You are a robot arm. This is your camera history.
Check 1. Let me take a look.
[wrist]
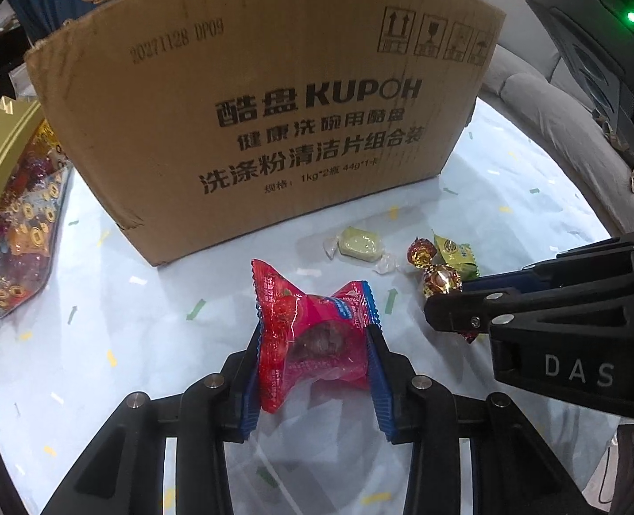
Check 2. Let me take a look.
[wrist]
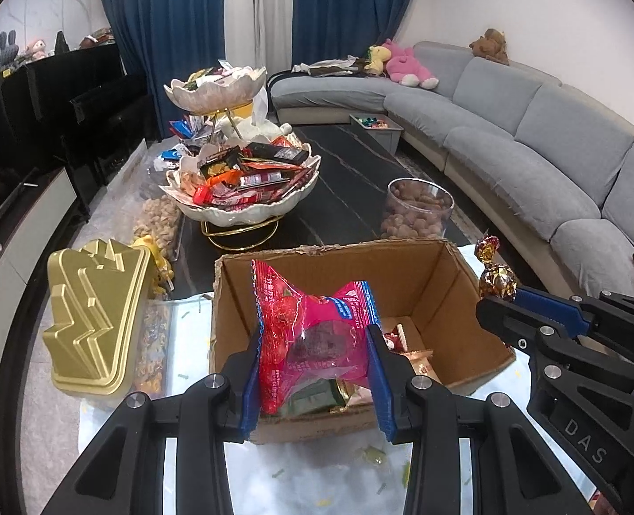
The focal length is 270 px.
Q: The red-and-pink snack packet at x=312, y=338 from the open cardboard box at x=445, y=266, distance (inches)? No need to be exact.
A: 9 in.
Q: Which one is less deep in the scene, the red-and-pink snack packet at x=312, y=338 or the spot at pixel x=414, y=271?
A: The red-and-pink snack packet at x=312, y=338.
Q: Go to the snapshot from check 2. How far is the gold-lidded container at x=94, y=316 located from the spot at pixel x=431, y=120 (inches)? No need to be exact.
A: 59 in.
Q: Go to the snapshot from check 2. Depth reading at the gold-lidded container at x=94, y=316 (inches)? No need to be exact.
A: 8 in.
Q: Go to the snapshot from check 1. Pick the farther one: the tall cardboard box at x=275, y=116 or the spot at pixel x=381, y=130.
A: The spot at pixel x=381, y=130.
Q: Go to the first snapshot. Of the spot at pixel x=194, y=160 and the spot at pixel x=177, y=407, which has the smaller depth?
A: The spot at pixel x=177, y=407.
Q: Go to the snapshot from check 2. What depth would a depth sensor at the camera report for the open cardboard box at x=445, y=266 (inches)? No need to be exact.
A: 11 in.
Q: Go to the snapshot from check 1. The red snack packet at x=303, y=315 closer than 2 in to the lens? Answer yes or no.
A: No.
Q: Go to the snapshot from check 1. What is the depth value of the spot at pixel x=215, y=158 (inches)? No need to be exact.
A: 4 in.
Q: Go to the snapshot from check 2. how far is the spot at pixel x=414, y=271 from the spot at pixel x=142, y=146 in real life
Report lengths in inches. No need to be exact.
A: 21 in.
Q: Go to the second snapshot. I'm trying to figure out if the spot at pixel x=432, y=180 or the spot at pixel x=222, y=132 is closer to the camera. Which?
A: The spot at pixel x=222, y=132.
